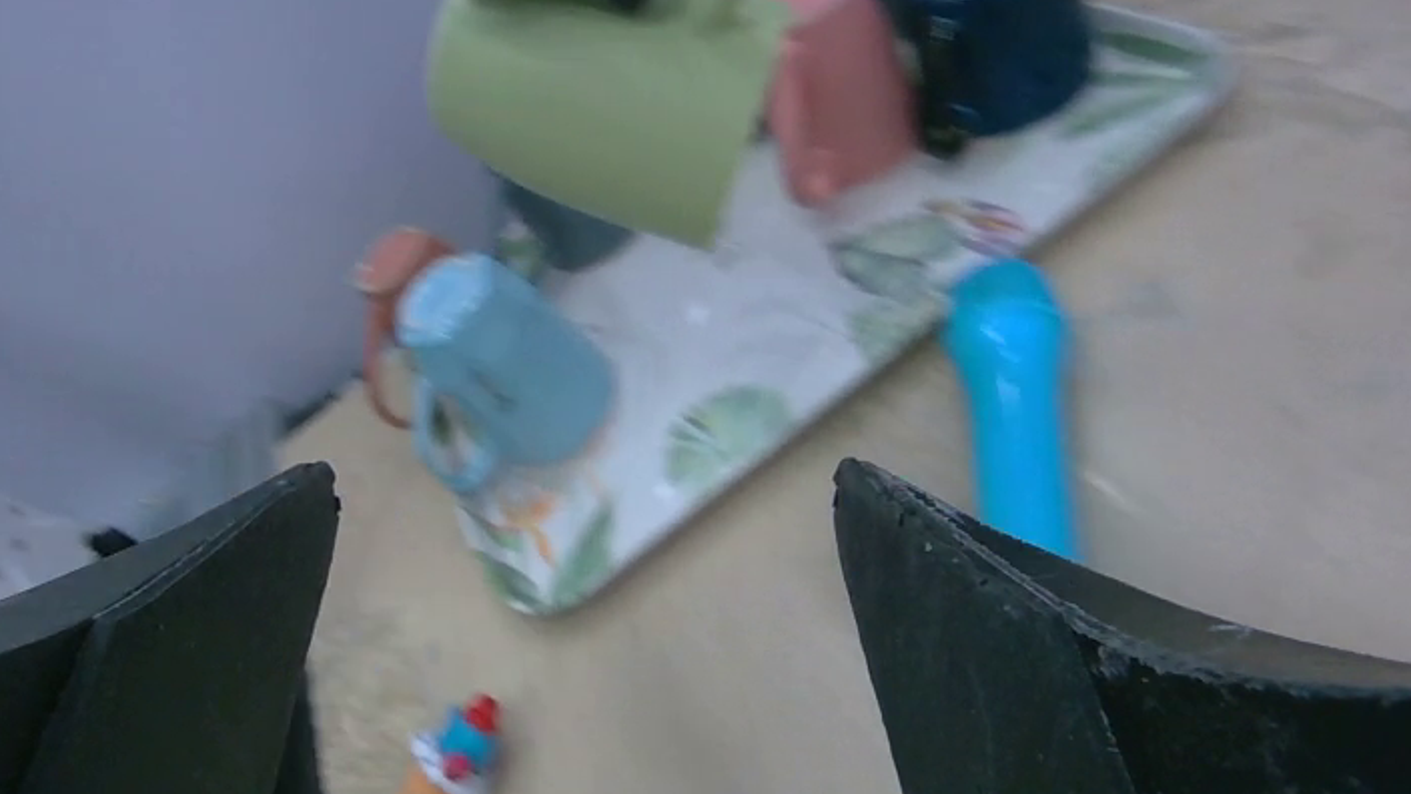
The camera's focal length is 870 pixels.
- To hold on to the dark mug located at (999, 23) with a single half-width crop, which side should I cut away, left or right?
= left
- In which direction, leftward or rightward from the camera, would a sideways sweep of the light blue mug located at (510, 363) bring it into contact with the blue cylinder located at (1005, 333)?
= rightward
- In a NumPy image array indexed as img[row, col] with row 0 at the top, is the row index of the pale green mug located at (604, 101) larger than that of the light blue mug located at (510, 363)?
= no
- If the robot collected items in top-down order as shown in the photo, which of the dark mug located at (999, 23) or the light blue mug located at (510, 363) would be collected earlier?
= the dark mug
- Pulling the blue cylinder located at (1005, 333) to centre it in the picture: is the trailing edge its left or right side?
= right
